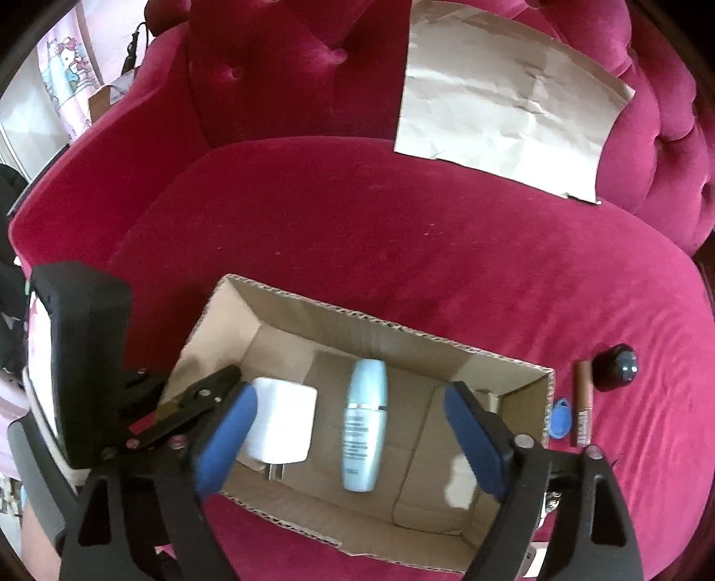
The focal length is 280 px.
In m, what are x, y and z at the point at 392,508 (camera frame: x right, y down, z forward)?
(0.027, 0.137, 0.152)

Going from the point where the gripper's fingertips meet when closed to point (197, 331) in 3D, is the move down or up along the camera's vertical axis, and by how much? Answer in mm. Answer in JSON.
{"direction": "up", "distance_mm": 23}

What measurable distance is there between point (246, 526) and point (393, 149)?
44.5 centimetres

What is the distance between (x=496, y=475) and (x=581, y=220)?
1.159 ft

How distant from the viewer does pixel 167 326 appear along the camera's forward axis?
0.765 feet

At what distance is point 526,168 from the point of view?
280mm

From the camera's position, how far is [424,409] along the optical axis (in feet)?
0.599

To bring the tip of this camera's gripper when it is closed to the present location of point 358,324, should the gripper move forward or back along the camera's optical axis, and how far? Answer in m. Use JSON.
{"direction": "forward", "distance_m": 0.026}

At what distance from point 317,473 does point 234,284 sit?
144mm

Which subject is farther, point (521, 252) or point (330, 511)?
point (521, 252)

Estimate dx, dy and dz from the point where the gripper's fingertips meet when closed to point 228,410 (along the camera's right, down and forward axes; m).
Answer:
(-0.045, -0.001, -0.043)

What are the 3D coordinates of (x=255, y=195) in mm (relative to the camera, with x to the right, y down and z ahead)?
(-121, -143, 309)

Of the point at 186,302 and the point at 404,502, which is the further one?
the point at 186,302

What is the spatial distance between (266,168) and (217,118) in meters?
0.217

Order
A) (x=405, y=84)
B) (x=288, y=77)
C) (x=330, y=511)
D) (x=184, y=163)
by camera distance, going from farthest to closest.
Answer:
(x=184, y=163) → (x=288, y=77) → (x=405, y=84) → (x=330, y=511)

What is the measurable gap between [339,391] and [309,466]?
60mm

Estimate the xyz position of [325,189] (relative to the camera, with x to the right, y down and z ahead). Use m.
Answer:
(-0.032, -0.139, 0.297)

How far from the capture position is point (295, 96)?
1.090ft

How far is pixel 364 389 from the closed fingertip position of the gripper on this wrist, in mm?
44

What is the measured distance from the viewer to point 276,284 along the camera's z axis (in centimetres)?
24.4

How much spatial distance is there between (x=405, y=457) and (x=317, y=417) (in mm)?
69

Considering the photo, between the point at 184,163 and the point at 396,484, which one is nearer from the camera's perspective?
the point at 396,484

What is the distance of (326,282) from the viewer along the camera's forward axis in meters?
0.240

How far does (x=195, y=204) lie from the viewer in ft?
1.050

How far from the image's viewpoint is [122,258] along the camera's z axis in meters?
0.295

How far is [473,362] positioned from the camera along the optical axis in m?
0.146

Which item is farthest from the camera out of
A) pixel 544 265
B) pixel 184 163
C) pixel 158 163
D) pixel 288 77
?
pixel 184 163
